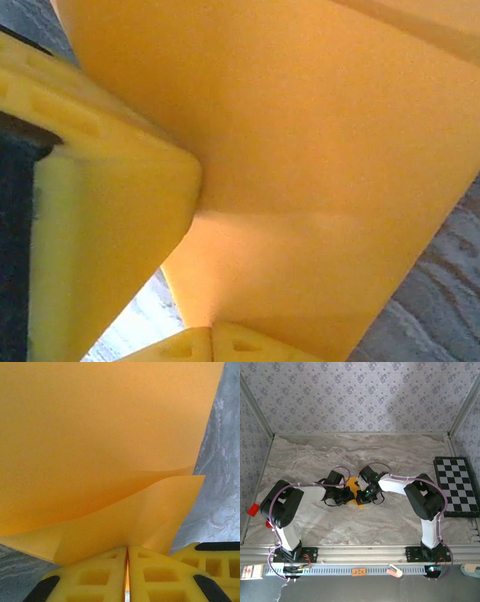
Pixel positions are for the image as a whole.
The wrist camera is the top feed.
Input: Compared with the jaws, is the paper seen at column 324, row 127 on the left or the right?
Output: Right
